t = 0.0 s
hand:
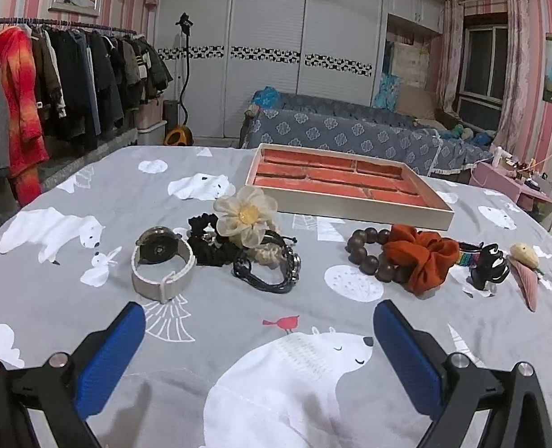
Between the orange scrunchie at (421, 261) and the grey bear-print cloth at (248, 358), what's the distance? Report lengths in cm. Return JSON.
{"value_cm": 18.8}
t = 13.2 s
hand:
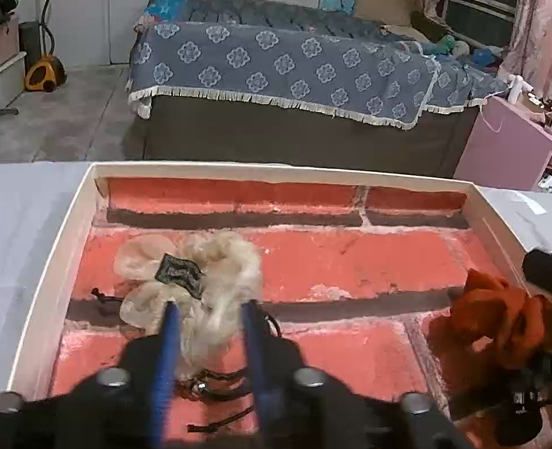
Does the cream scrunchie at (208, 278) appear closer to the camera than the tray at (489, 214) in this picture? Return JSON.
{"value": true}
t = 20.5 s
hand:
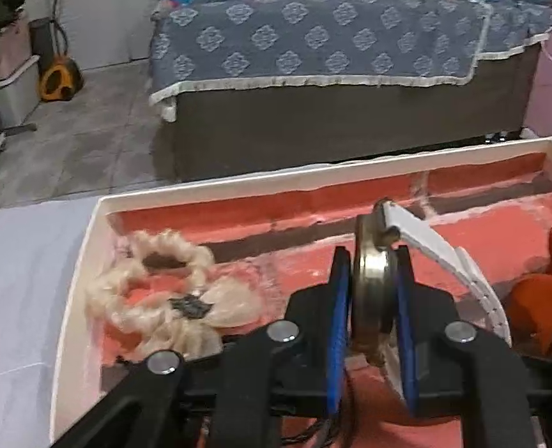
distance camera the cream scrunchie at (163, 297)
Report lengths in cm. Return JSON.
{"value_cm": 18.0}
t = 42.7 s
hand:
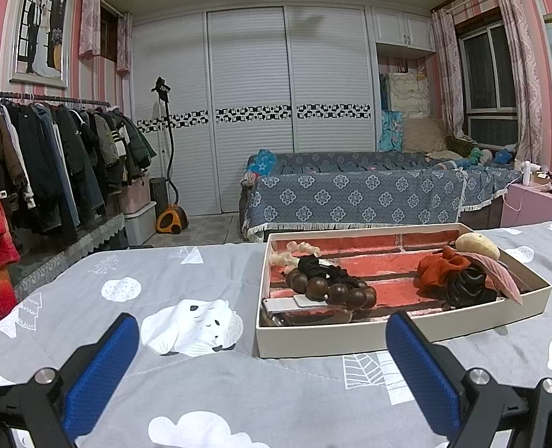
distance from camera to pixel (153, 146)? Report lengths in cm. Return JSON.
{"value_cm": 329.7}
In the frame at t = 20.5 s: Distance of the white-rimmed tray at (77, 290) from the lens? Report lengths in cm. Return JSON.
{"value_cm": 17.6}
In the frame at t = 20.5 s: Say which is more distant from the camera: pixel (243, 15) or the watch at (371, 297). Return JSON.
{"value": "pixel (243, 15)"}
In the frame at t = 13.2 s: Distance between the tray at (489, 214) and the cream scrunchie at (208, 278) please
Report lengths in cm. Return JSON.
{"value_cm": 25.5}
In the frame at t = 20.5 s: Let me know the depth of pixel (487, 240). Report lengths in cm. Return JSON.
{"value_cm": 22.0}
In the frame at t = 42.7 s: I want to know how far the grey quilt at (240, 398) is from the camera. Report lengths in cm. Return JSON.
{"value_cm": 19.8}
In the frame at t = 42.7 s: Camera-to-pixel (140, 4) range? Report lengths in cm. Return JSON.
{"value_cm": 251.6}
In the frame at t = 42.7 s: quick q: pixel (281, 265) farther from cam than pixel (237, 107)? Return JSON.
{"value": false}
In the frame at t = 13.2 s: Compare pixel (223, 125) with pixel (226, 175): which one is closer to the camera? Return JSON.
{"value": "pixel (226, 175)"}
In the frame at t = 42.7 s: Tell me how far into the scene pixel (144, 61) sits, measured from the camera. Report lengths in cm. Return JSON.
{"value_cm": 300.4}
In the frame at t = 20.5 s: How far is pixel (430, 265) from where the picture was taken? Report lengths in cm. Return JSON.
{"value_cm": 20.2}
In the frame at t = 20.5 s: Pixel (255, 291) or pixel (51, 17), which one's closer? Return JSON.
{"value": "pixel (255, 291)"}
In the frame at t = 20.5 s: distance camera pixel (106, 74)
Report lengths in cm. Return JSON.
{"value_cm": 280.7}
